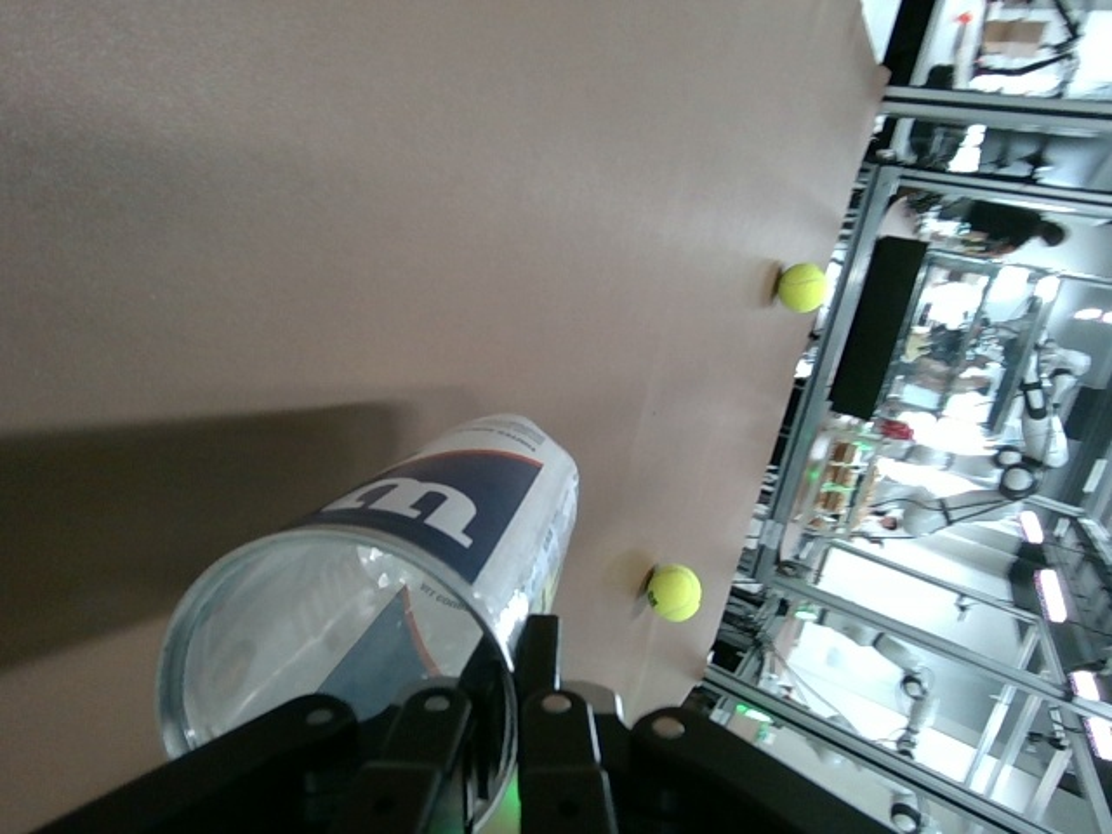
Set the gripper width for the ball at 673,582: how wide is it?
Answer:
65 millimetres
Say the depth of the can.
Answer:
193 millimetres
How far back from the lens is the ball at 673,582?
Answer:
813 millimetres
